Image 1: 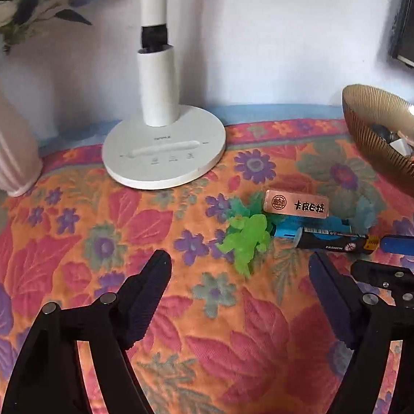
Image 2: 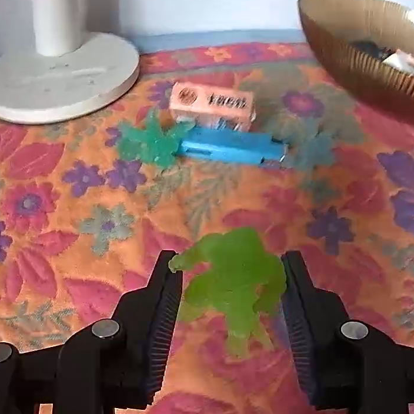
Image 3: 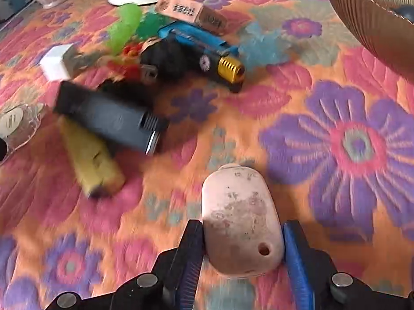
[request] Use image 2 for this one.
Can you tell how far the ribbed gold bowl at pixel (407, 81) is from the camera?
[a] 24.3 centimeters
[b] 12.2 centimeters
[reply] [a] 24.3 centimeters
